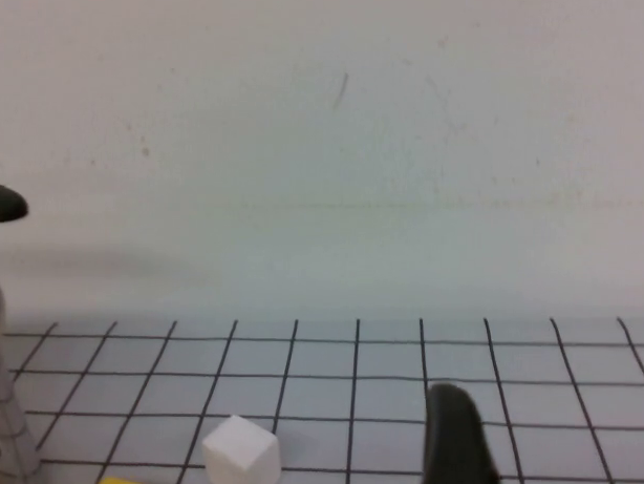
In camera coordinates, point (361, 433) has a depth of 40 centimetres.
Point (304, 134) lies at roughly 45 centimetres from the camera.
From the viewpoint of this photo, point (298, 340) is 49 centimetres away.
